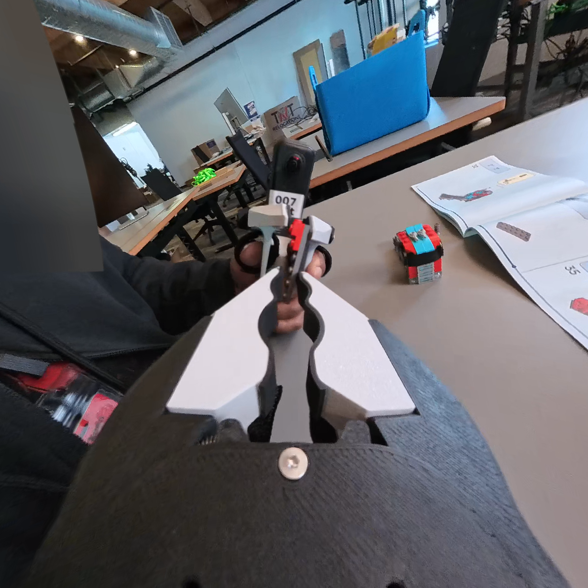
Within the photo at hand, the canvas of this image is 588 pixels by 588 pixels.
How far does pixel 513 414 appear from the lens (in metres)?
0.16

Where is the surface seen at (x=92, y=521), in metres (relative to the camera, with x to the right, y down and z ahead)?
(-0.037, 0.042, 0.045)

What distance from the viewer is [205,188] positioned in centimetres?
264.4

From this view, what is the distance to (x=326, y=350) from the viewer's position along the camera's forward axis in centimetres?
8.2

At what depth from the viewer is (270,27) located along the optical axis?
15.571ft

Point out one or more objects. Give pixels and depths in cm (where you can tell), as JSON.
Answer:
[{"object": "grey table", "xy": [477, 334], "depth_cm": 20.5}, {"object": "thin dark lego strip", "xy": [289, 273]}]

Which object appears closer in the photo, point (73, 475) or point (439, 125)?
point (73, 475)

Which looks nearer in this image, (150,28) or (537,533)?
(537,533)

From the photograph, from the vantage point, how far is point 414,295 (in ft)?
0.85

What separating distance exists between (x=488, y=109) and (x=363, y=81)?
1.420ft

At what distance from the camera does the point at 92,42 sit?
4.09 m

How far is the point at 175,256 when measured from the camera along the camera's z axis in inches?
100.80

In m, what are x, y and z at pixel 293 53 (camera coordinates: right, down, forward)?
(-0.015, -4.835, 4.958)

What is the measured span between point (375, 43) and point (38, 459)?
4.743 ft

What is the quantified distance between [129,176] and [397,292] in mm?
2300

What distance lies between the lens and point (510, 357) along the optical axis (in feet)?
0.60

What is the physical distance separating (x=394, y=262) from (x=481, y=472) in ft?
0.93
